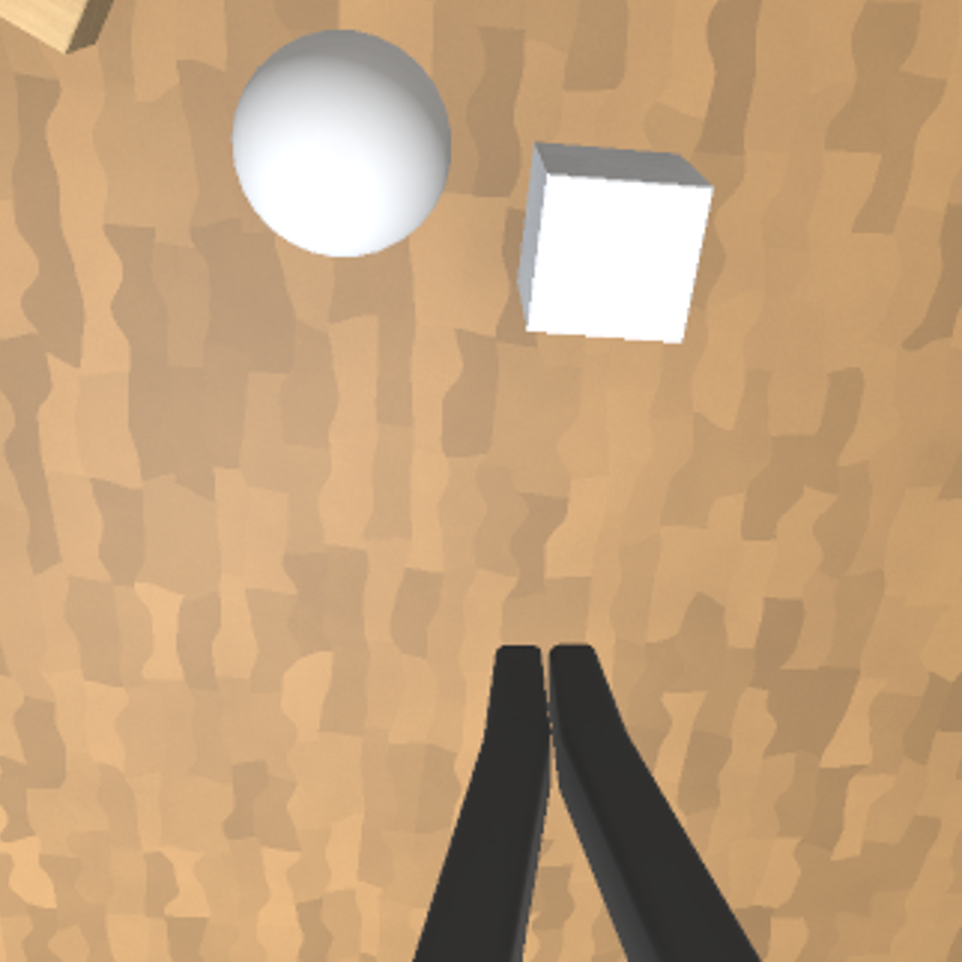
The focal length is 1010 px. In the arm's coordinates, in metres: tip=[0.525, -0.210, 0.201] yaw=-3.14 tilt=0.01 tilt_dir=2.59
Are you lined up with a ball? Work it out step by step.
Ball: pixel (342, 141)
Going straight down, the gripper lands at: (503, 371)
Gap right in the image ≈ -0.028 m
Gap up in the image ≈ 0.059 m
Image right, in the arm's axes = (cos(yaw), sin(yaw)) = (cos(-3.14), sin(-3.14)) = (-1.000, -0.002)
Image up, in the arm's axes = (-sin(yaw), cos(yaw)) = (0.002, -1.000)
Move = gap right × image right + gap up × image up = -0.028 × (-1.000, -0.002) + 0.059 × (0.002, -1.000) = (0.028, -0.059) m
Target = tip + move = (0.525, -0.210) + (0.028, -0.059) = (0.553, -0.269) m
Distance to move = √(0.028² + (-0.059)²) = 0.065 m
Lined up (within 0.02 m)? 0.065 ≥ 0.02, so no
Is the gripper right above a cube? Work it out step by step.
Cube: pixel (610, 243)
Going straight down, the gripper lands at: (503, 371)
Gap right in the image ≈ 0.018 m
Gap up in the image ≈ 0.038 m
Image right, in the arm's axes = (cos(yaw), sin(yaw)) = (cos(-3.14), sin(-3.14)) = (-1.000, -0.002)
Image up, in the arm's axes = (-sin(yaw), cos(yaw)) = (0.002, -1.000)
Move = gap right × image right + gap up × image up = 0.018 × (-1.000, -0.002) + 0.038 × (0.002, -1.000) = (-0.018, -0.038) m
Target = tip + move = (0.525, -0.210) + (-0.018, -0.038) = (0.507, -0.248) m
Distance to move = √((-0.018)² + (-0.038)²) = 0.042 m
Lined up (within 0.02 m)? 0.042 ≥ 0.02, so no
